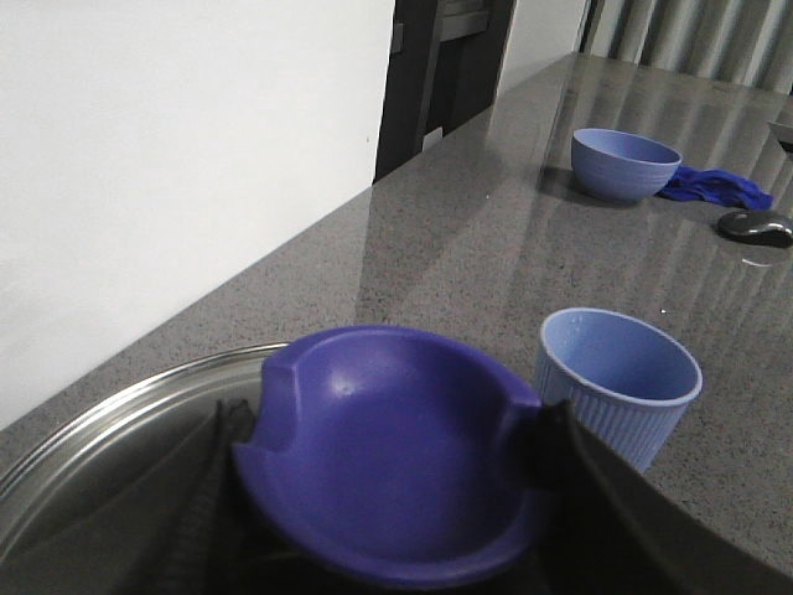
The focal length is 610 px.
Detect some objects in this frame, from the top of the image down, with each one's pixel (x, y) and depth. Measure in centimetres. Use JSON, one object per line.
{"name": "light blue bowl", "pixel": [612, 165], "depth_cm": 79.1}
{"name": "blue cloth", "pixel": [718, 186], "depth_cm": 90.1}
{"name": "black computer mouse", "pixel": [750, 227], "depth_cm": 77.6}
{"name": "light blue cup", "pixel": [630, 382], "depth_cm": 35.7}

